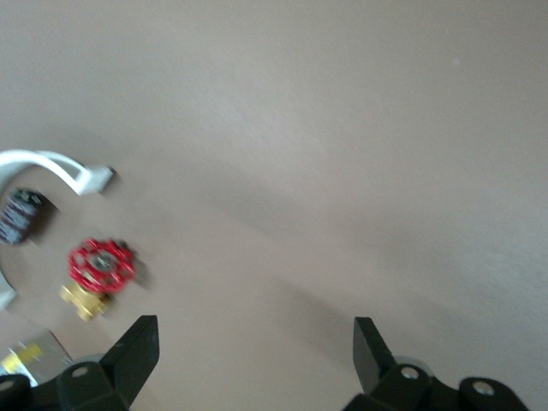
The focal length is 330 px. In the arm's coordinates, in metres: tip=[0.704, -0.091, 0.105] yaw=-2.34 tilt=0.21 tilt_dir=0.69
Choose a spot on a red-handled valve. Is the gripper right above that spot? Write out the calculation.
Red-handled valve: pixel (100, 265)
Spot straight below the gripper: (291, 276)
Offset right in the picture ~ -0.155 m
Offset up in the picture ~ 0.012 m
Picture right, in the arm's axes = (cos(yaw), sin(yaw)) = (cos(-2.34), sin(-2.34)) = (-0.696, -0.718)
Picture up, in the arm's axes = (-sin(yaw), cos(yaw)) = (0.718, -0.696)
Move = offset right * picture right + offset up * picture up = -0.155 * (-0.696, -0.718) + 0.012 * (0.718, -0.696) = (0.116, 0.103) m
Goal = tip + move = (0.704, -0.091) + (0.116, 0.103) = (0.820, 0.012) m
Distance to move = sqrt(0.116**2 + 0.103**2) = 0.155 m
Lined up (within 0.02 m)? 0.155 >= 0.02, so no
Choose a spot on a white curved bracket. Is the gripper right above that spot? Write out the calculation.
White curved bracket: pixel (51, 162)
Spot straight below the gripper: (291, 276)
Offset right in the picture ~ -0.202 m
Offset up in the picture ~ 0.099 m
Picture right, in the arm's axes = (cos(yaw), sin(yaw)) = (cos(-2.34), sin(-2.34)) = (-0.696, -0.718)
Picture up, in the arm's axes = (-sin(yaw), cos(yaw)) = (0.718, -0.696)
Move = offset right * picture right + offset up * picture up = -0.202 * (-0.696, -0.718) + 0.099 * (0.718, -0.696) = (0.212, 0.076) m
Goal = tip + move = (0.704, -0.091) + (0.212, 0.076) = (0.916, -0.015) m
Distance to move = sqrt(0.212**2 + 0.076**2) = 0.225 m
Lined up (within 0.02 m)? 0.225 >= 0.02, so no
